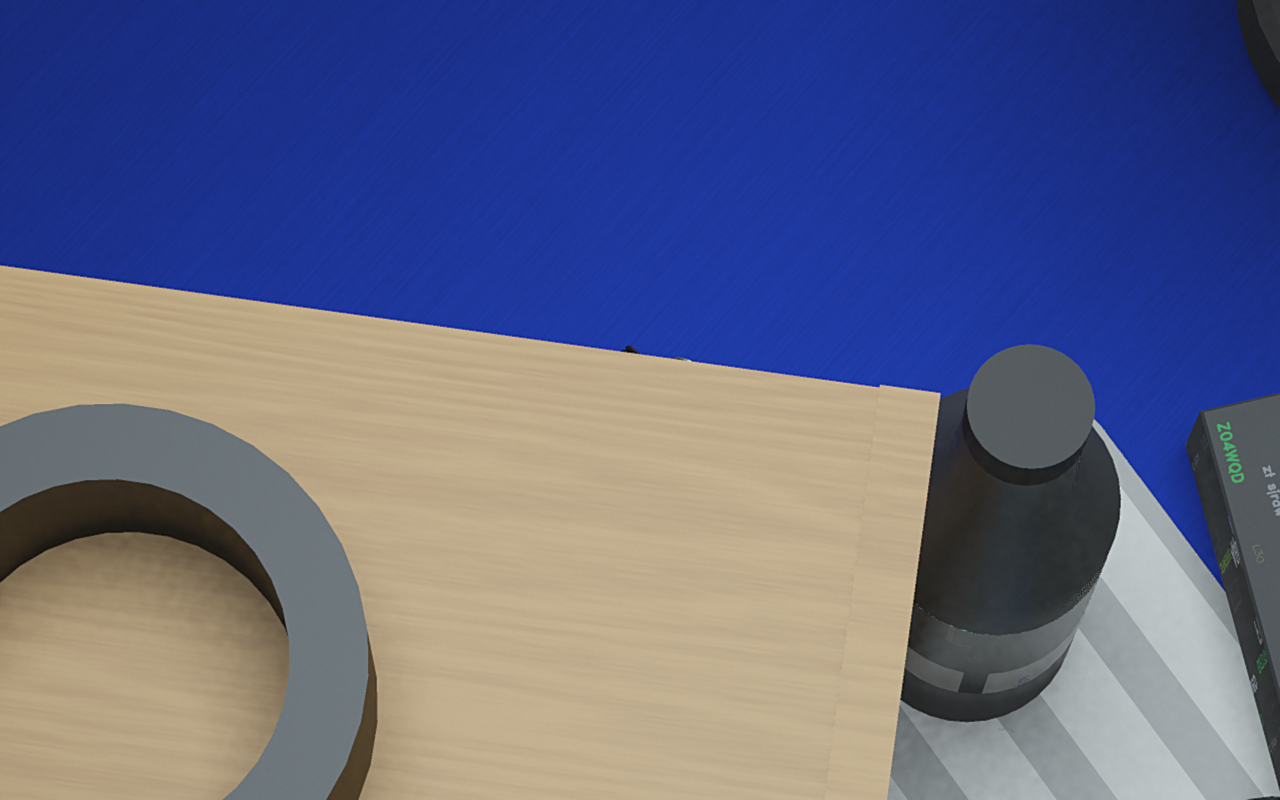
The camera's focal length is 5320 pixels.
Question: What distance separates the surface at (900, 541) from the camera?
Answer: 1.14 meters

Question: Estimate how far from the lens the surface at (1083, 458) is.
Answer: 1.30 meters

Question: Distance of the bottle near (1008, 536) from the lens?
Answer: 1.30 meters

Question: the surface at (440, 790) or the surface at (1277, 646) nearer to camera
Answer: The surface at (440, 790)

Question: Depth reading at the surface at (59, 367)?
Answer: 1.15 meters

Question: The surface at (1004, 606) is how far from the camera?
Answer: 1.32 meters

